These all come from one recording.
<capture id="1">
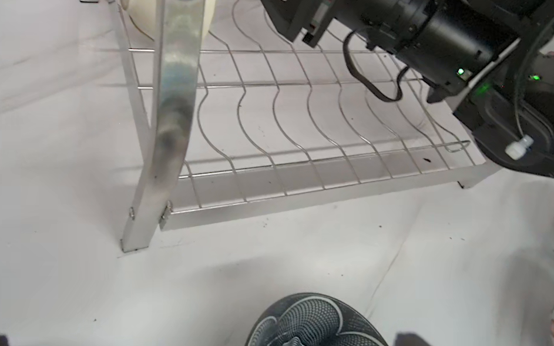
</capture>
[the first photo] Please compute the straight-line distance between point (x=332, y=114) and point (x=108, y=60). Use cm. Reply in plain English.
Straight line: 25.1 cm.
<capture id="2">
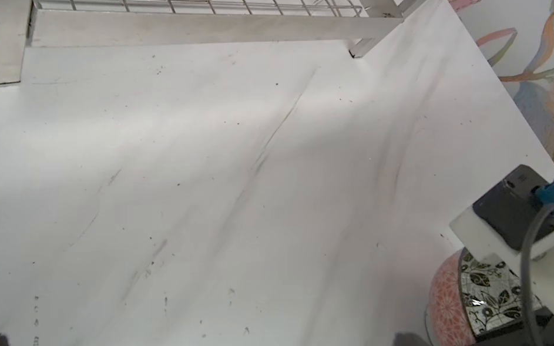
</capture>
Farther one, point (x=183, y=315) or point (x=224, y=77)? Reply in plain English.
Probably point (x=224, y=77).
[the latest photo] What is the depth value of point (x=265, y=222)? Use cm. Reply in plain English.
The camera is 31.0 cm from point (x=265, y=222).
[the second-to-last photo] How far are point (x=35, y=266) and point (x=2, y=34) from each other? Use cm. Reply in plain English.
That's roughly 21.3 cm.
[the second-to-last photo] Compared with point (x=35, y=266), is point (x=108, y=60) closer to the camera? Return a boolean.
false
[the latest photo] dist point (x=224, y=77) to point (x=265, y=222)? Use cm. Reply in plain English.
About 12.4 cm apart.
